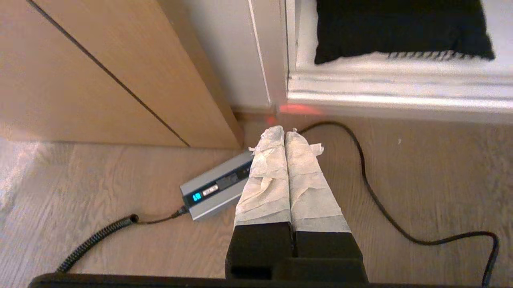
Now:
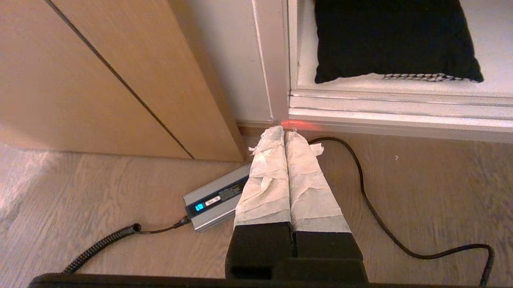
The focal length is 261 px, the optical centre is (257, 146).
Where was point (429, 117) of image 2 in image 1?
[435, 99]
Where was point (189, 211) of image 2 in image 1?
[187, 200]
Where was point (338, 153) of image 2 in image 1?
[339, 137]
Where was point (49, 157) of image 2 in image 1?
[41, 147]
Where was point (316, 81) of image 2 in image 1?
[316, 61]
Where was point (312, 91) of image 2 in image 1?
[312, 72]
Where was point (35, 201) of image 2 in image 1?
[30, 193]
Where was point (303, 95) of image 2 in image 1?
[302, 77]
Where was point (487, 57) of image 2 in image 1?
[500, 32]
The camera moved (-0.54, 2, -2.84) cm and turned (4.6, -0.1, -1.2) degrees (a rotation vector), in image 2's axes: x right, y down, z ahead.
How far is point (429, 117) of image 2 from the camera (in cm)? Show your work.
Same point in image 1: (435, 99)
Lens distortion: small
Without the rotation = (435, 99) rotated by (-4.6, 0.1, 1.2) degrees = (435, 124)
Parallax in y = 124 - 117 = 7 px, too small to triangulate
Depth by eye ≈ 71.4 cm
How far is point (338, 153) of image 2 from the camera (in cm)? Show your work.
Same point in image 1: (339, 137)
Lens distortion: small
Without the rotation = (339, 137) rotated by (-4.6, 0.1, 1.2) degrees = (340, 160)
Parallax in y = 160 - 153 = 7 px, too small to triangulate
Depth by eye ≈ 77.3 cm
